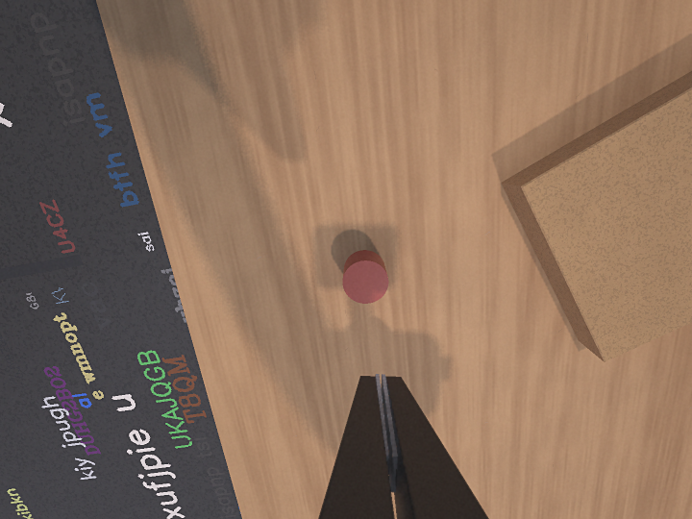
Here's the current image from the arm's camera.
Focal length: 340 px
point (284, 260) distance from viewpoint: 23.3 cm.
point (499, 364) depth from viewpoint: 25.2 cm.
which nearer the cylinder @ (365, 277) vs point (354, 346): The cylinder @ (365, 277).
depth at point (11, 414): 28.0 cm.
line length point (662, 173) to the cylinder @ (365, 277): 17.1 cm.
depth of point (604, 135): 18.1 cm.
